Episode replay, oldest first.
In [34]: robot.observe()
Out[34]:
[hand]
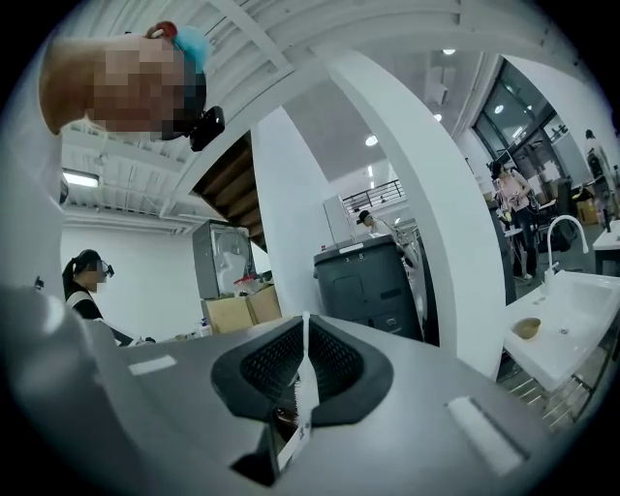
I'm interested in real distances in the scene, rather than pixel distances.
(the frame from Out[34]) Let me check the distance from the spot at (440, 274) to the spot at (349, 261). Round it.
0.46 m
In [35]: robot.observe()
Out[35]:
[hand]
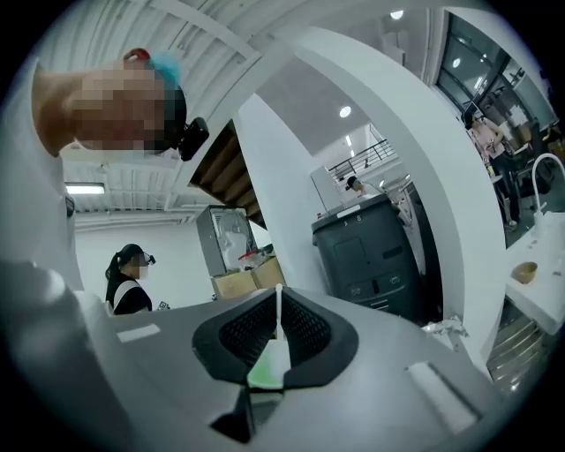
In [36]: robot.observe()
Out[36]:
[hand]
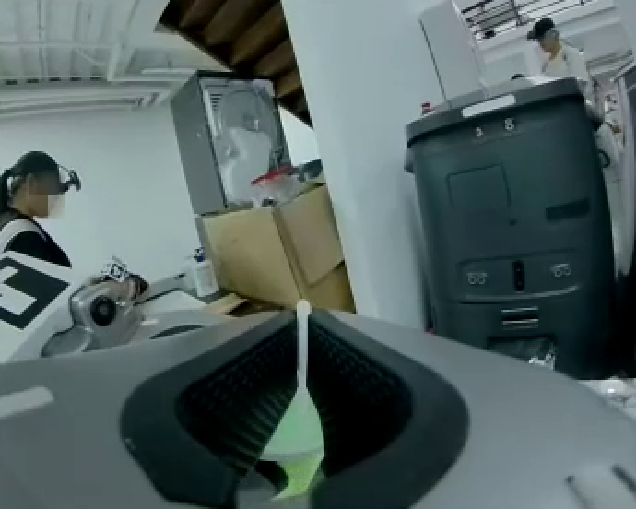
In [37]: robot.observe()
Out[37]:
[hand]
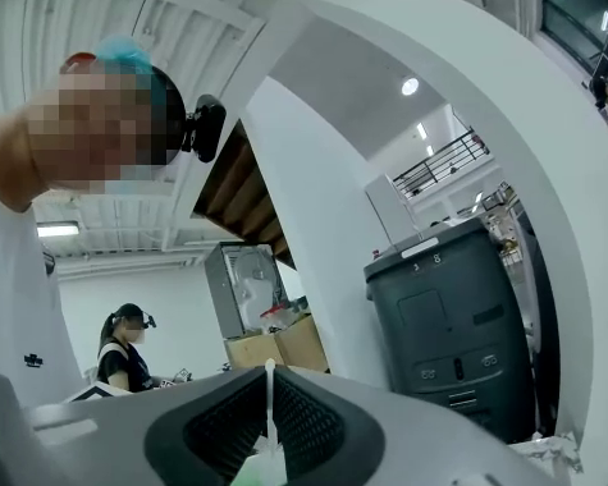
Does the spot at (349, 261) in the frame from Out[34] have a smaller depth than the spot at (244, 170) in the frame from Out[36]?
yes
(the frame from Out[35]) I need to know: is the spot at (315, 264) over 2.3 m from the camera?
no
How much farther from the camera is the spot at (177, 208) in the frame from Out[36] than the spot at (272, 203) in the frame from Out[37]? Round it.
0.97 m
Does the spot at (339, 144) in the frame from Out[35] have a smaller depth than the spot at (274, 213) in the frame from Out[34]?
no
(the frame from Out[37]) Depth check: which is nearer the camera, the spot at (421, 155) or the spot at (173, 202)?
the spot at (173, 202)
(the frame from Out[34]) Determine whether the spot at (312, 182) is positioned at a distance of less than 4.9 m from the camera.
yes
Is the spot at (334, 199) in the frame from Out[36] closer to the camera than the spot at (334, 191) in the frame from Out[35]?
yes
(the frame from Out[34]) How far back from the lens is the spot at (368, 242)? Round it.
0.74 m
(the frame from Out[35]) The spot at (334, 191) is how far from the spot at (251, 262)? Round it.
1.47 m
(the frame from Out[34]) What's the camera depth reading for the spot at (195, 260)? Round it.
1.53 m
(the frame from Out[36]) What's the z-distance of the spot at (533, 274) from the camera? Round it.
0.67 m
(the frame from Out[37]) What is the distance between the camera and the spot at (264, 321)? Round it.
1.21 m
